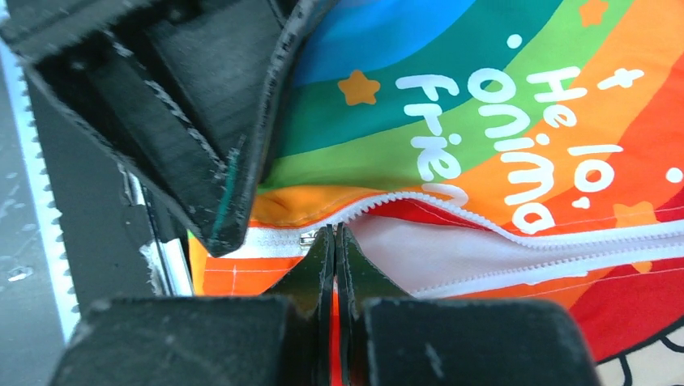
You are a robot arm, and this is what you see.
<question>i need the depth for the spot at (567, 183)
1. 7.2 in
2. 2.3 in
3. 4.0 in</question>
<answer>1</answer>
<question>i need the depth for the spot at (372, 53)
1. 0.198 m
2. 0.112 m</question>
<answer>1</answer>
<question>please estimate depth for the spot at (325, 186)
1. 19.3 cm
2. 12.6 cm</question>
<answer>1</answer>
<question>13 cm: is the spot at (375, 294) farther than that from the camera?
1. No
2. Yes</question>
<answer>1</answer>
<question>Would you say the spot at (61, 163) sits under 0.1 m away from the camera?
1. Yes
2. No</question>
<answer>2</answer>
